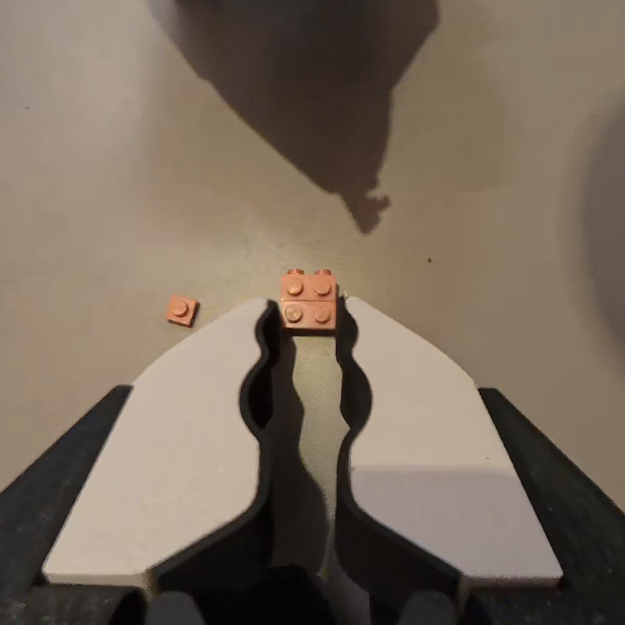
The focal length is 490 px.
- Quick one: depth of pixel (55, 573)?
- It's about 0.060 meters away.
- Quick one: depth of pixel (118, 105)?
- It's about 0.168 meters away.
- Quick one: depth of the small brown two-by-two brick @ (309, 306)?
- It's about 0.142 meters away.
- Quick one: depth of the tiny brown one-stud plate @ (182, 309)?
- It's about 0.145 meters away.
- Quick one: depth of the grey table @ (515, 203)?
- It's about 0.154 meters away.
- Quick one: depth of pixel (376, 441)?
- It's about 0.081 meters away.
